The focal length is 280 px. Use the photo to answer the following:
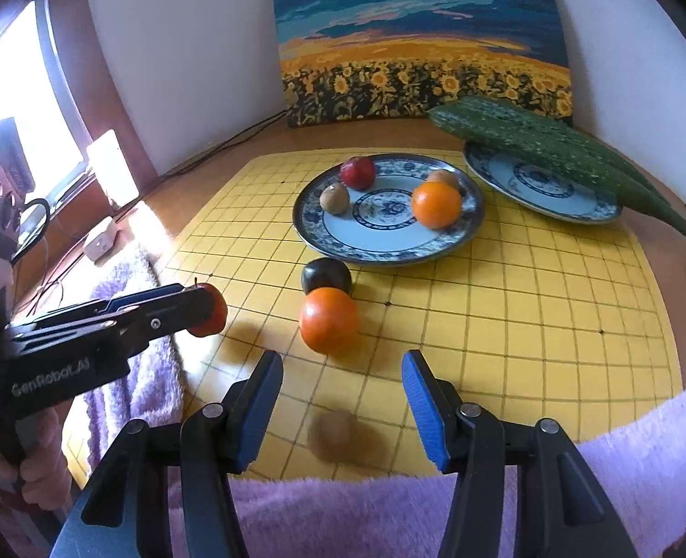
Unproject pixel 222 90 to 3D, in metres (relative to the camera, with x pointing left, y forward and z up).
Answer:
(0.234, 0.416, 0.366)

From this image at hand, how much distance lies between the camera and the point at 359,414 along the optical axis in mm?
123

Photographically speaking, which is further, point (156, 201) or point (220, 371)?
point (156, 201)

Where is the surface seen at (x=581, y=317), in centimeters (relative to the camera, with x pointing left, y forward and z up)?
(-14.7, 12.5, -2.3)

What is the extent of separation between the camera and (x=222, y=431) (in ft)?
0.224

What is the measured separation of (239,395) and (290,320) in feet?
0.273

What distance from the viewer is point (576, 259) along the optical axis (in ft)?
0.498

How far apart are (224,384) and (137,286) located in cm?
14.3

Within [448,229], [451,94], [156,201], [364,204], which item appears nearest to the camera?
[448,229]

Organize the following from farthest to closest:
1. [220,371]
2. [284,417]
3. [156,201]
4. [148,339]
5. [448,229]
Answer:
[156,201], [448,229], [220,371], [284,417], [148,339]

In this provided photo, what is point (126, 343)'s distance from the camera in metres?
0.077

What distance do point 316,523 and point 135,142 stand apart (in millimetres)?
623

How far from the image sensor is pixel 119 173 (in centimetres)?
38.0

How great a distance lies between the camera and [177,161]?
18.43 inches

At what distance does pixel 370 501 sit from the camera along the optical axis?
0.263ft

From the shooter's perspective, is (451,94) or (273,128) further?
(273,128)

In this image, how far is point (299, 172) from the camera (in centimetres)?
29.5

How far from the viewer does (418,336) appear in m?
0.144

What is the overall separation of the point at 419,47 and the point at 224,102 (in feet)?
1.215

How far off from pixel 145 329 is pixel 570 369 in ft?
0.689

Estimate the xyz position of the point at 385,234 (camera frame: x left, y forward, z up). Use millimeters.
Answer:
(-30, 194, 31)

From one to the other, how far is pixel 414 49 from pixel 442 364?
0.437m

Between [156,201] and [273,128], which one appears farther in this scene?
[273,128]
